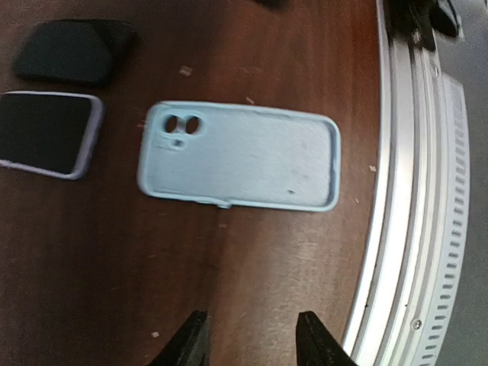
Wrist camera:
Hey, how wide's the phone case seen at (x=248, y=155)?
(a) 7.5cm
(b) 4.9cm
a
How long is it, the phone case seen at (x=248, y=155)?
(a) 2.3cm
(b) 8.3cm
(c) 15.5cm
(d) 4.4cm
c
